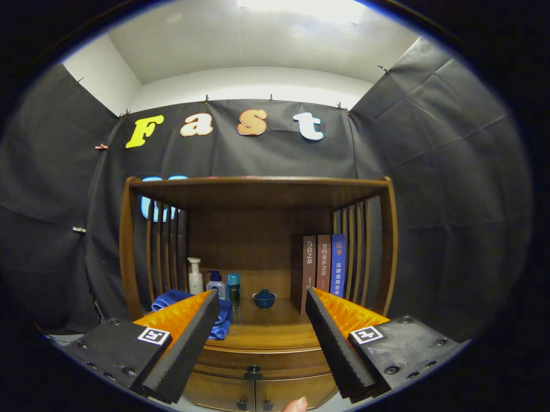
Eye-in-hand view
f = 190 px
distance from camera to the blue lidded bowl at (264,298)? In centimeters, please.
Around 48.2 cm

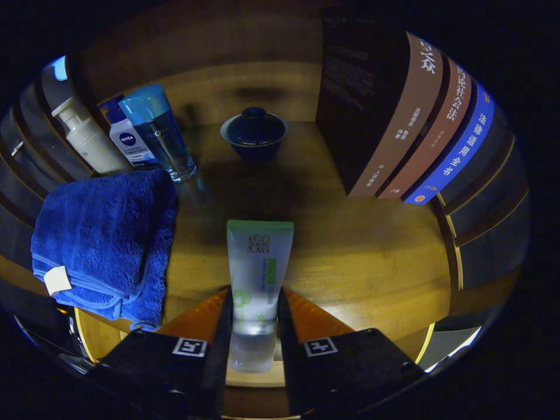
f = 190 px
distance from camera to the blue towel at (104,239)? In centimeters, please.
Around 10.2 cm

